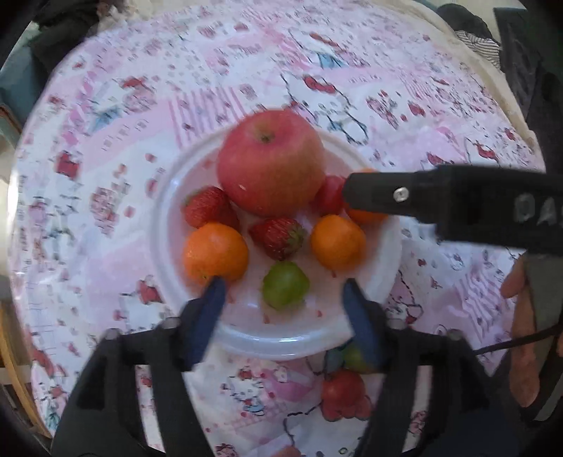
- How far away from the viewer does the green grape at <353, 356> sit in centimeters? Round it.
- 12 centimeters
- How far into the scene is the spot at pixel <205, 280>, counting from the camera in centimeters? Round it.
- 13 centimeters
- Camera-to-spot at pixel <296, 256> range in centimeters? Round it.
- 17 centimeters
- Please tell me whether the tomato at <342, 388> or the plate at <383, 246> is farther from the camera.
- the plate
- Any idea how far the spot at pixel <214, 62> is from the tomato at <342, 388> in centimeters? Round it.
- 39 centimeters
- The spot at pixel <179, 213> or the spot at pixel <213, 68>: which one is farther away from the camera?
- the spot at pixel <213, 68>
